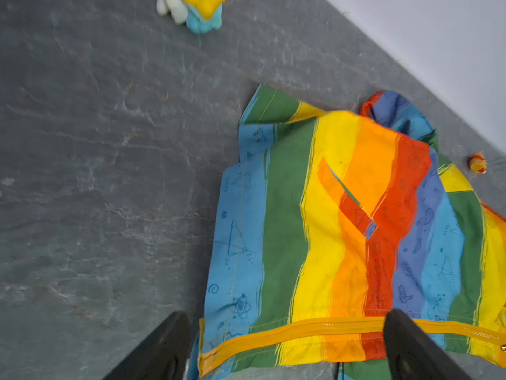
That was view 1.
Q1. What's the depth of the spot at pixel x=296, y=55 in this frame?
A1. 334 mm.

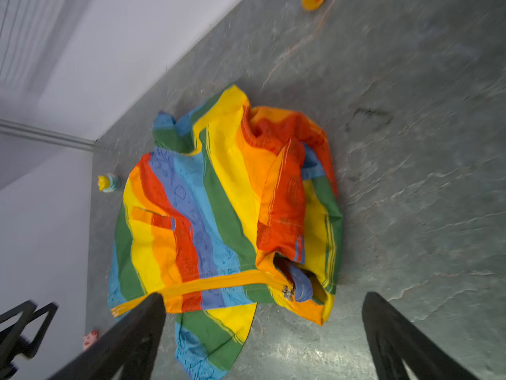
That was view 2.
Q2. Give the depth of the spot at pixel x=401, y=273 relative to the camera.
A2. 201 mm.

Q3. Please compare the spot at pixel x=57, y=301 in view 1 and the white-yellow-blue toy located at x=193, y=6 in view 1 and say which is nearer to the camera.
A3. The spot at pixel x=57, y=301 in view 1.

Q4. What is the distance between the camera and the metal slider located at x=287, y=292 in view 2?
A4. 188 mm.

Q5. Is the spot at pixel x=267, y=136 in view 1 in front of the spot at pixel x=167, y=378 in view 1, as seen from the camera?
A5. No.

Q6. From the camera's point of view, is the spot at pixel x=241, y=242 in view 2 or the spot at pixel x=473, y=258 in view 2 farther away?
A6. The spot at pixel x=241, y=242 in view 2.

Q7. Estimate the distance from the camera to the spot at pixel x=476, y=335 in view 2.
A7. 168 mm.

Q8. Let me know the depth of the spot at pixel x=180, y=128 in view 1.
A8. 248 mm.

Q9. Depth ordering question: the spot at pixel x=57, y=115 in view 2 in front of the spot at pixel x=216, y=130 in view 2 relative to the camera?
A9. No.

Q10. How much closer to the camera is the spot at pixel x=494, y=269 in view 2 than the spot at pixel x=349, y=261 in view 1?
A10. 94 mm.

